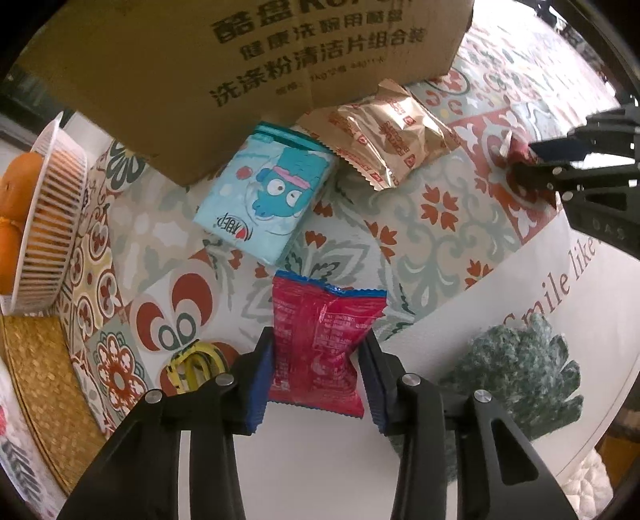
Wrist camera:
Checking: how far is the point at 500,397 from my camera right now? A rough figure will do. 8 cm
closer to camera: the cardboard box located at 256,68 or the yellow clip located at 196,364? the cardboard box
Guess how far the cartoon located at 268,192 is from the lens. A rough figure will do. 11 cm
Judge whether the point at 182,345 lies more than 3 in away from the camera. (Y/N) Y
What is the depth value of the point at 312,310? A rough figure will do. 10 cm
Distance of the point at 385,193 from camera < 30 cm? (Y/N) Y
